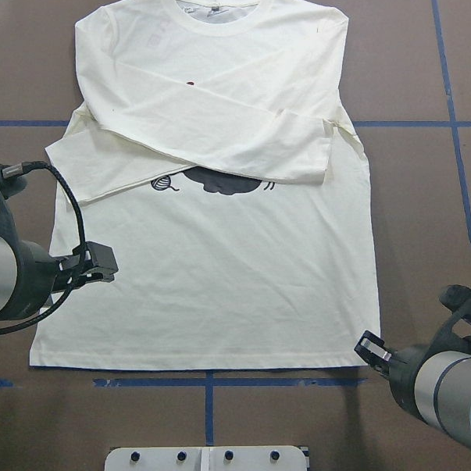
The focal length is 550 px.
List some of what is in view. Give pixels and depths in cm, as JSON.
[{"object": "white base plate with bolts", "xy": [252, 458], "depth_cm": 71.0}]
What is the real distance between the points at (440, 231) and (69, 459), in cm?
62.1
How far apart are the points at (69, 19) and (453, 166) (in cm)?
70.4
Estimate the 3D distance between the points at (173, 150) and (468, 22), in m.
0.579
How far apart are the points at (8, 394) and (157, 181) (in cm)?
36.7
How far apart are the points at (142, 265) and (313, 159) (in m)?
0.311
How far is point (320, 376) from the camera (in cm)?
76.2
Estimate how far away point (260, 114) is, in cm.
89.6
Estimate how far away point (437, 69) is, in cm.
93.6
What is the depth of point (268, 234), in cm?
83.2
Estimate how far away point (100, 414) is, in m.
0.740
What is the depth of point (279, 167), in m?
0.862
